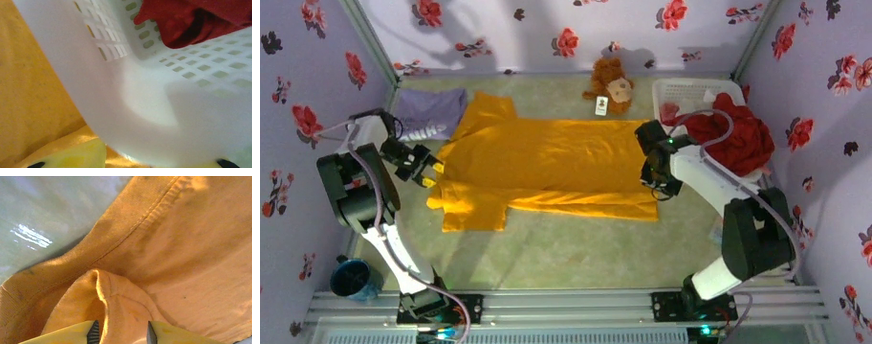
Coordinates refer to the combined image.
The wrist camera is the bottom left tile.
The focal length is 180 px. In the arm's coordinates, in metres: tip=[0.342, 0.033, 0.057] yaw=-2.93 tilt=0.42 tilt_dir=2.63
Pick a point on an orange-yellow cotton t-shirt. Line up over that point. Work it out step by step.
Orange-yellow cotton t-shirt: at (192, 245)
Going straight down, the gripper lands at: (111, 288)
Gap right in the picture ~ 0.074 m
Gap up in the picture ~ -0.002 m
Picture right, in the arm's axes = (cos(yaw), sin(yaw)) = (cos(-2.93), sin(-2.93)) = (-0.978, -0.210)
Picture up, in the arm's axes = (-sin(yaw), cos(yaw)) = (0.210, -0.978)
Move = gap right * picture right + gap up * picture up = 0.074 * (-0.978, -0.210) + (-0.002) * (0.210, -0.978) = (-0.073, -0.014) m
Target = tip + move = (0.342, 0.033) + (-0.073, -0.014) = (0.269, 0.019) m
Length of the move = sqrt((-0.073)**2 + (-0.014)**2) = 0.074 m
Lined up before the move (within 0.02 m)? 0.074 >= 0.02, so no
